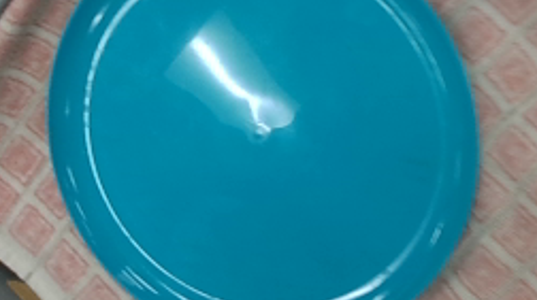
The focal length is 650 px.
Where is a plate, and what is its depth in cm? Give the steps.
Position in the image: (263, 126)
Edge pixels: (50, 119), (474, 119)
Size in the image = 474 - 50 = 424 px
Physical size ≈ 17.5 cm
Distance = focal length · physical size / size in the image = 650 · 17.5 / 424 = 26.8 cm
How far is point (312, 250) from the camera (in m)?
0.266
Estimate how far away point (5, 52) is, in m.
0.270
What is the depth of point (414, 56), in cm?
25.1
